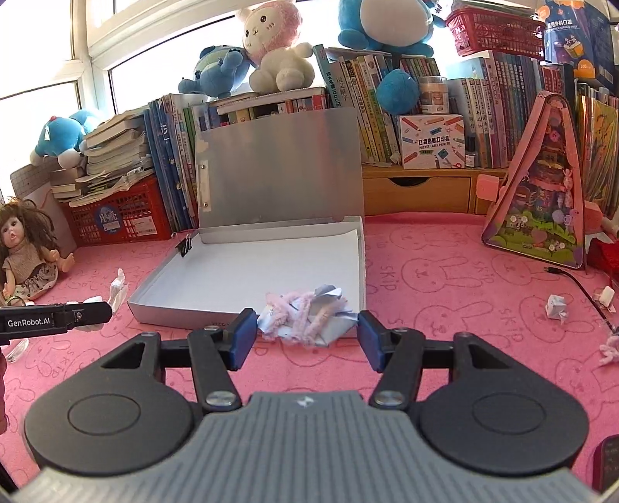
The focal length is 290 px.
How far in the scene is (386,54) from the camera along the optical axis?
1.419 feet

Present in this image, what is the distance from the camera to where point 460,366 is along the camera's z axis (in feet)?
0.221

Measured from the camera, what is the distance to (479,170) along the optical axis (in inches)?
17.15

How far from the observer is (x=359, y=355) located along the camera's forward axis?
0.260 meters

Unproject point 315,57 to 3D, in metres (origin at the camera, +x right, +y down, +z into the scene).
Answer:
(0.017, -0.369, 0.474)

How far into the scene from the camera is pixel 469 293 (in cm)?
30.6

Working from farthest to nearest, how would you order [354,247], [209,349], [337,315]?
[354,247] → [337,315] → [209,349]

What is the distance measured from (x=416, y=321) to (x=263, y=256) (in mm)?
255

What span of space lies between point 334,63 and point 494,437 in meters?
0.556

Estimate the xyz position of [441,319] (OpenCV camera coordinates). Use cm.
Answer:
(14.6, 7.9, 28.0)

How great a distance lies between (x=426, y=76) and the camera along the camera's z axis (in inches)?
16.82

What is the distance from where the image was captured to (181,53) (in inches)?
23.96

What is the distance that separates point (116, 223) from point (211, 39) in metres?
0.531

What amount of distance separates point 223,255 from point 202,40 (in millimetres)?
592

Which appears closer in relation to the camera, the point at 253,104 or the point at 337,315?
the point at 337,315

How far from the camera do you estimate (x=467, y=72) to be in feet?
1.340

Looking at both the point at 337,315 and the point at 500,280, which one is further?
the point at 500,280

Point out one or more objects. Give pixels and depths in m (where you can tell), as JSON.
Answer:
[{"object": "cable", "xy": [576, 280]}, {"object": "binder clip", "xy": [185, 245], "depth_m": 0.461}, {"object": "pink triangular toy house", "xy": [542, 201], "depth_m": 0.306}, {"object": "silver box", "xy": [174, 312], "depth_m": 0.303}, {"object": "doll", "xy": [27, 252]}]
